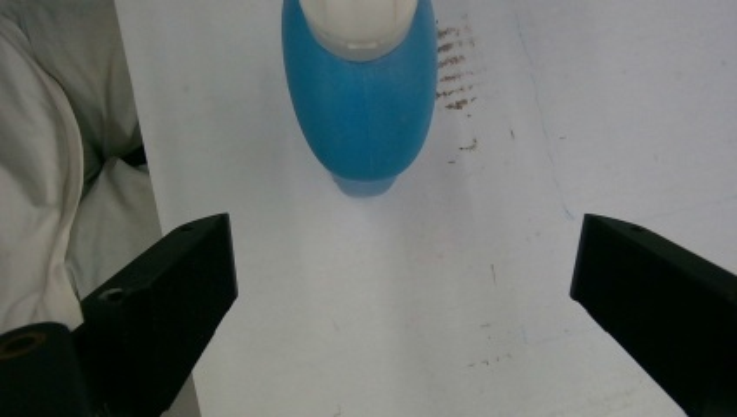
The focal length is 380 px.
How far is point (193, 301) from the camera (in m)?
0.078
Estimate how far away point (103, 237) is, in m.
0.401
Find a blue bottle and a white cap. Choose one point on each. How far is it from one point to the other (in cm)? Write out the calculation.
Blue bottle: pixel (362, 84), depth ≈ 11.6 cm
White cap: pixel (358, 28), depth ≈ 9.9 cm
Offset across the image ≈ 0.9 cm
Depth offset = 11.6 − 9.9 = 1.7 cm
Total distance = √(offset across the image² + depth offset²) = √(0.9² + 1.7²) = 1.9 cm
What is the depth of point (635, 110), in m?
0.290
